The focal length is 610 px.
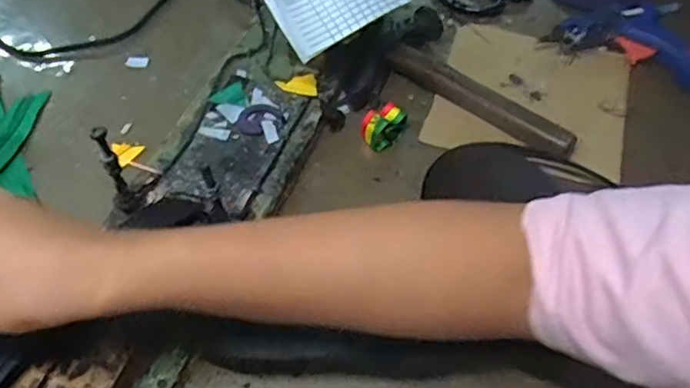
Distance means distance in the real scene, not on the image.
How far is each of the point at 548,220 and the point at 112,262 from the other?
0.205 metres

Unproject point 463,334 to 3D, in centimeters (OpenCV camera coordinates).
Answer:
(6.0, 7.1, 31.8)

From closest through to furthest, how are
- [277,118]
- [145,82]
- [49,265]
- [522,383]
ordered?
[49,265] → [522,383] → [277,118] → [145,82]

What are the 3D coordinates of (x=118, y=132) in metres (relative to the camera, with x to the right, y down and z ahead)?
(-0.191, -0.052, 0.512)

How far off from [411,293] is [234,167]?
21.2 centimetres

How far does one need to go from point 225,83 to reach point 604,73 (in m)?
0.332

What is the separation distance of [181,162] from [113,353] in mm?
162

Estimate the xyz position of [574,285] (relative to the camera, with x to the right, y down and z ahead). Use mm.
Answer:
(101, 40, 278)

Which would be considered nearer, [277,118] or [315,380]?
[315,380]

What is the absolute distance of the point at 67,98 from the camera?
1.747 ft

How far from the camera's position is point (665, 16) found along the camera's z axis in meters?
0.600

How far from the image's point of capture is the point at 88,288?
276mm

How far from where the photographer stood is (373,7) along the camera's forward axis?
1.528ft

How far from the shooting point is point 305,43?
45.2 centimetres

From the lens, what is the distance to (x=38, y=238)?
28.2 centimetres

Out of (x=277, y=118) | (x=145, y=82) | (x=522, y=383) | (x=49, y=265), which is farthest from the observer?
(x=145, y=82)

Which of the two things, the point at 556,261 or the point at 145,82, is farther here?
the point at 145,82

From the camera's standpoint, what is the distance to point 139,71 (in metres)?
0.561

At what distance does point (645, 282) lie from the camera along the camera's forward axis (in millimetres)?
255

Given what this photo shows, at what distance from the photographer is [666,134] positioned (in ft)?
1.661

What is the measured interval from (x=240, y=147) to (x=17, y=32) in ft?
0.997

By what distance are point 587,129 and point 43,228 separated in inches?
16.42

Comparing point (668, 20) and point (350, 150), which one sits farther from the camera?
point (668, 20)
